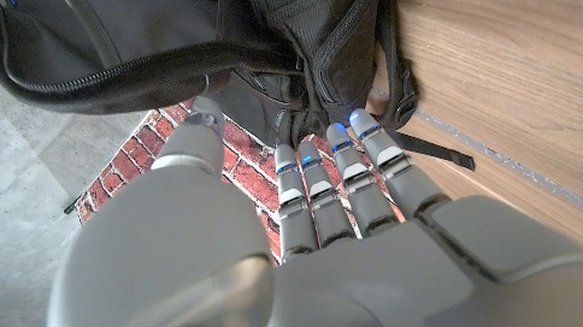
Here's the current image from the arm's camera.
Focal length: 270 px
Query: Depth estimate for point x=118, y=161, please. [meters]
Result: approx. 1.122 m
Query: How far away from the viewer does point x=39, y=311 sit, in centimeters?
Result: approx. 129.8 cm
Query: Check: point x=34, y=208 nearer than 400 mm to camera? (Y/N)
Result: N
